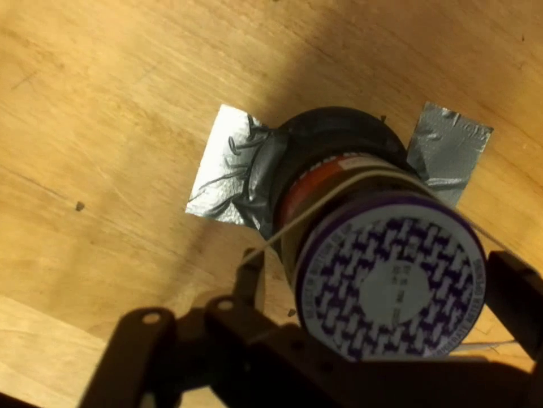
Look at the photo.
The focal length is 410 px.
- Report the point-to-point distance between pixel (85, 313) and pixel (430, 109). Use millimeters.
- Roughly 260 millimetres
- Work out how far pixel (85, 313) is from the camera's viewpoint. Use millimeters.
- Roughly 284 millimetres
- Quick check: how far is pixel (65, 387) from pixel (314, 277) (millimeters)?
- Roughly 250 millimetres
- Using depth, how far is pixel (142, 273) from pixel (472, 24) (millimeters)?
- Roughly 258 millimetres
